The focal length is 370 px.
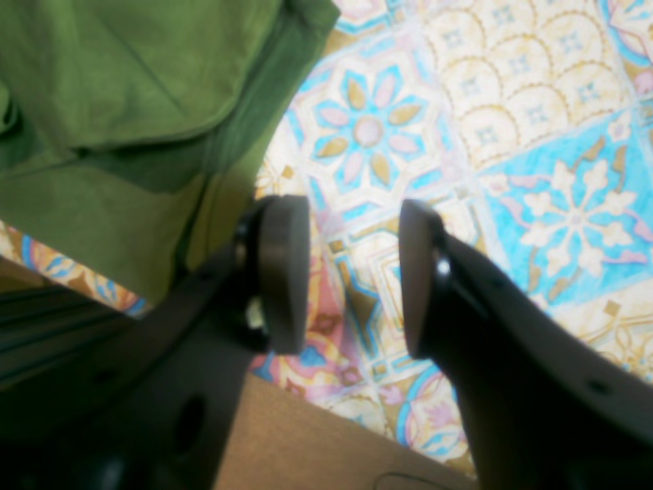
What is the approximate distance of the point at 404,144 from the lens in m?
0.20

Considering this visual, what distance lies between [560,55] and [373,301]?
0.17m

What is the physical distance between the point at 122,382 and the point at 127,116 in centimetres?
19.5

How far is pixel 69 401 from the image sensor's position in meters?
0.05

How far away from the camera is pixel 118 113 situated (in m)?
0.21

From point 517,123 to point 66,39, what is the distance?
245 mm

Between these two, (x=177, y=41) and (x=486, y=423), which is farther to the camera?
(x=177, y=41)

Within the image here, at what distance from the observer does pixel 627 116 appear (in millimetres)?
187

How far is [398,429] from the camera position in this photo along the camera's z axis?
0.670 ft

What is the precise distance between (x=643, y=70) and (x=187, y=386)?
0.832ft

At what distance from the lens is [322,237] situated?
208mm

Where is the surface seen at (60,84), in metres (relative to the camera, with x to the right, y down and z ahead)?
(-0.141, -0.085, 0.206)

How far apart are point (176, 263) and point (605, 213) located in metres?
0.23

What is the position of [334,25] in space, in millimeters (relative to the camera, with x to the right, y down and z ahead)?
(5, -121, 205)

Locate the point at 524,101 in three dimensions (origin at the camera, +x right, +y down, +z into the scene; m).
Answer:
(0.106, -0.077, 0.193)

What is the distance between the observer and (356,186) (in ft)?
0.67

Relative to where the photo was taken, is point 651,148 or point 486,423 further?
point 651,148

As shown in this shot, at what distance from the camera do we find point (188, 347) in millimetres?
70

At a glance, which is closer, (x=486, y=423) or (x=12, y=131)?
(x=486, y=423)

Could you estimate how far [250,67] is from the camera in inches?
8.15

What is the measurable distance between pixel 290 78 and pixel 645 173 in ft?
0.65
